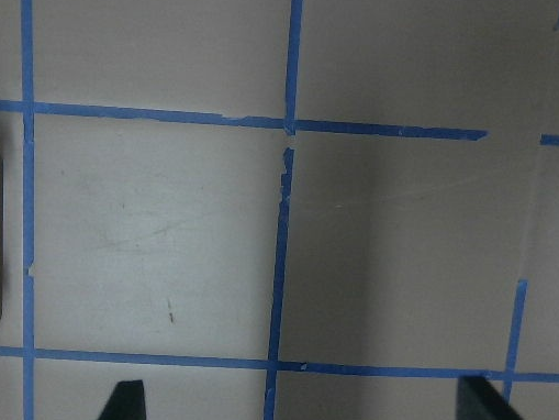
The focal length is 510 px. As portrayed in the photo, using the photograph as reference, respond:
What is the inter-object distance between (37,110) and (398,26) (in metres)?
0.337

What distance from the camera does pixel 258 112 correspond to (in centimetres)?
47.0

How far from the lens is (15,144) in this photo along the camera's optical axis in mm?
462

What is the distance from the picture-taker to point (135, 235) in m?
0.482

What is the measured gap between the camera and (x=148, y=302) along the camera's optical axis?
0.494m

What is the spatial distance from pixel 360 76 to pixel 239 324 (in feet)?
0.867

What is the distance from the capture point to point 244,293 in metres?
0.498

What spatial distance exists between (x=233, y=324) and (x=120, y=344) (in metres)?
0.114

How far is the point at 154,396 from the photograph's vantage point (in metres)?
0.511

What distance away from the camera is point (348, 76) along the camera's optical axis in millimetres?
469

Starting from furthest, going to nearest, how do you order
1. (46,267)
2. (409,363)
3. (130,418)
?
(409,363) → (46,267) → (130,418)

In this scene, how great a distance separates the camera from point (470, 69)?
1.558 feet

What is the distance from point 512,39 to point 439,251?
20.7 cm

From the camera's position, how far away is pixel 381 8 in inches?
18.14

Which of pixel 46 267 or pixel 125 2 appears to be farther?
pixel 46 267

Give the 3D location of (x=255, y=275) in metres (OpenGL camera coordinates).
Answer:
(-0.024, -0.064, -0.496)

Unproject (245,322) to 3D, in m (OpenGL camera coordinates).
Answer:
(-0.034, -0.111, -0.503)

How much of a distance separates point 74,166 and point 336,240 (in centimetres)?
25.8

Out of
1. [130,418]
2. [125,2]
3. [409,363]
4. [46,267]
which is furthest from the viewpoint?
[409,363]

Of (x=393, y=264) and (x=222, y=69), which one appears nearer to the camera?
(x=222, y=69)

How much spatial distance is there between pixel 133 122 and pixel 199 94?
6.6cm

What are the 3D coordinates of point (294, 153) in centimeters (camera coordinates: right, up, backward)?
(1.4, 5.3, -47.8)

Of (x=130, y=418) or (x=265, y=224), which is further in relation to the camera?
(x=265, y=224)
